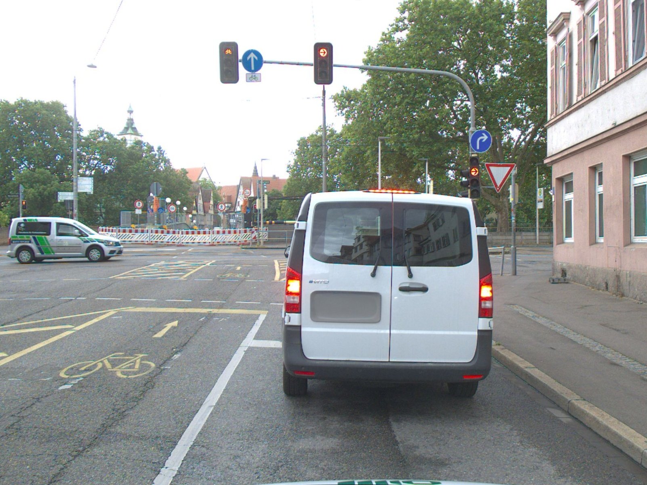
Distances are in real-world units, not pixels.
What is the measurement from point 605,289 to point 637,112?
3.77 m

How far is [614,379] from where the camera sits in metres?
6.94

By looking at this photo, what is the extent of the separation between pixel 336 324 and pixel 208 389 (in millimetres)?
2136

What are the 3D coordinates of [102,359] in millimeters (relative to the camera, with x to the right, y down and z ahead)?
(-2682, 1348, 8080)

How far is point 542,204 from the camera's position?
18.7m

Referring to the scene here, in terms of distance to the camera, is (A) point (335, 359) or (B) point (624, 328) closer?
(A) point (335, 359)

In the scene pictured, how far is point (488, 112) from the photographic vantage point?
43513 millimetres

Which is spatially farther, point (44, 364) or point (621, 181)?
point (621, 181)

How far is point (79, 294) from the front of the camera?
50.4 feet

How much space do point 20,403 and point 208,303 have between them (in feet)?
26.4

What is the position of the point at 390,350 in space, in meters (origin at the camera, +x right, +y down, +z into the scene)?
(0.54, 0.81, 5.16)

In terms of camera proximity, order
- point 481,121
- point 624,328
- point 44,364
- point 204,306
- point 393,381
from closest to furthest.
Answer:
point 393,381 → point 44,364 → point 624,328 → point 204,306 → point 481,121

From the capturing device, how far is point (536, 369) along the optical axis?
7284 mm

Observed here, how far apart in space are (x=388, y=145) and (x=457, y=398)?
37.5 meters

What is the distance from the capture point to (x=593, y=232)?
14.8 m

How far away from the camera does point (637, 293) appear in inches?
493

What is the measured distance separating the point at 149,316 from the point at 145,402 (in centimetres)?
588

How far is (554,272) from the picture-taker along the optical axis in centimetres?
1625

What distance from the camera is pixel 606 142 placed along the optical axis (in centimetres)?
1394

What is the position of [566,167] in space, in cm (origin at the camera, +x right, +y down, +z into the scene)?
(580, -170, 1529)

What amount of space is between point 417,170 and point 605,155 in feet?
113

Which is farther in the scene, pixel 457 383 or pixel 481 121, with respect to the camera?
pixel 481 121

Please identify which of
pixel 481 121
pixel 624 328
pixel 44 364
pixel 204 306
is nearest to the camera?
pixel 44 364
